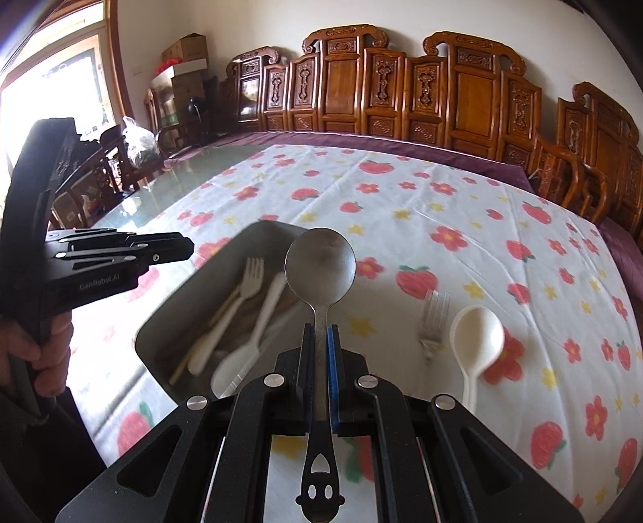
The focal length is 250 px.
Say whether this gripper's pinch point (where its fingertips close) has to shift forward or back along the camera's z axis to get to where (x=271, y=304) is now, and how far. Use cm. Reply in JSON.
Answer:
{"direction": "forward", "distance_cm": 12.9}

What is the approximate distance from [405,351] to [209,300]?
0.215 meters

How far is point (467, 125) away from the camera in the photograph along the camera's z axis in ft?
2.824

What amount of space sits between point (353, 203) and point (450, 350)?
11.14 inches

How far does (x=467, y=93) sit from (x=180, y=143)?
1797 mm

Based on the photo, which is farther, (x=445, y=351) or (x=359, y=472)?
(x=445, y=351)

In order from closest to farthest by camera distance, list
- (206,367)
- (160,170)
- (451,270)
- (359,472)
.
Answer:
(359,472) → (206,367) → (451,270) → (160,170)

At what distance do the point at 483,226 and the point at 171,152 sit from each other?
1833 millimetres

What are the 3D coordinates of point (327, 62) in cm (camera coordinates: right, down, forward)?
(3.9, -117.4, 102.4)

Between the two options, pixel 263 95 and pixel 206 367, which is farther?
pixel 263 95

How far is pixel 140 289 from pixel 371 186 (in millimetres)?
440

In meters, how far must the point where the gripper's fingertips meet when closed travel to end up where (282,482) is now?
0.128

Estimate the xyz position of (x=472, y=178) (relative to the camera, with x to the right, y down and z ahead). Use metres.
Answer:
(0.355, -0.217, 0.469)

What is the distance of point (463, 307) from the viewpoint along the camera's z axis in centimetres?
23.6

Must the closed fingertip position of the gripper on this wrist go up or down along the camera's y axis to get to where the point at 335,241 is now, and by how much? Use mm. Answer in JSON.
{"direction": "up", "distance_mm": 55}

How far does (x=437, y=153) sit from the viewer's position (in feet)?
2.948

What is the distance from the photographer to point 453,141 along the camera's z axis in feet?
3.085

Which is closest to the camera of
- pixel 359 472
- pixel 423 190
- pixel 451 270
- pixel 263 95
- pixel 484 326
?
pixel 359 472

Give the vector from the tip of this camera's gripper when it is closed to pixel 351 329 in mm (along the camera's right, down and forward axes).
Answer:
(29, 20, 107)

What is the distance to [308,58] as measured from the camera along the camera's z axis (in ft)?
3.474

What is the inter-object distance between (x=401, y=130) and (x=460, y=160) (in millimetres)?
370

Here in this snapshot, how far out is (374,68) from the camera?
36.97 inches

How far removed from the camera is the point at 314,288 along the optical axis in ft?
0.472

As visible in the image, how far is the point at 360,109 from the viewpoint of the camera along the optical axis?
109.5 centimetres

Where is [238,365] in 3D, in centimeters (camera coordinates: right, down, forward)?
(-7.5, 8.6, 20.7)

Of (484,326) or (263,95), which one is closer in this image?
(484,326)

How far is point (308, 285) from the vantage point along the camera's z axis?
0.476 ft
